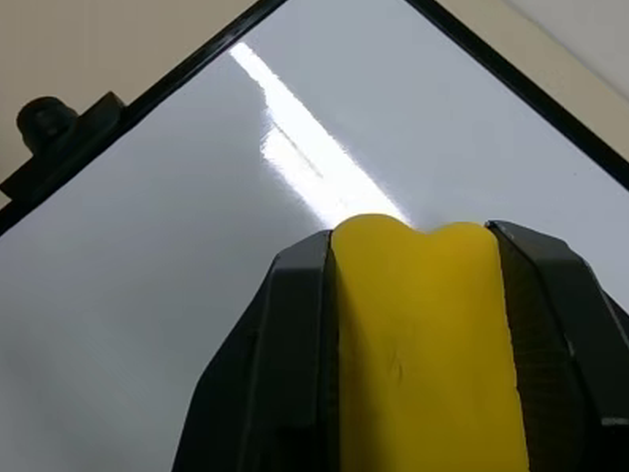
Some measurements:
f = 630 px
### Which of the eraser at [425, 404] and point [316, 84] is at the greater distance from the camera? Answer in a sentence.
Point [316, 84] sits farther back.

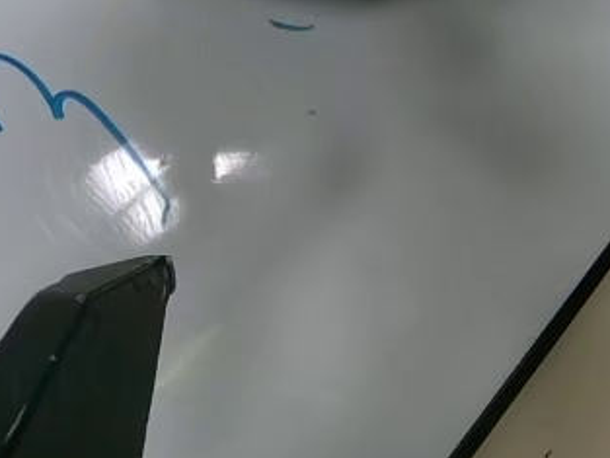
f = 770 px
### Which of point [24, 340] and point [156, 139] is at the greater distance from the camera? Answer in a sentence.
Point [156, 139] sits farther back.

